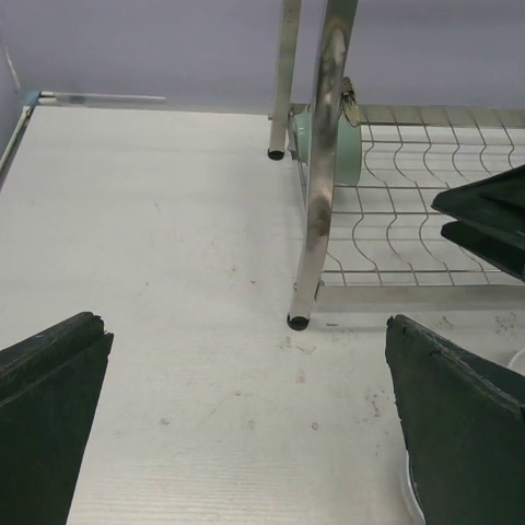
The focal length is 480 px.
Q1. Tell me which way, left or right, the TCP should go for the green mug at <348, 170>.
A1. Right.

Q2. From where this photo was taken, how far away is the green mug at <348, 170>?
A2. 53.5 cm.

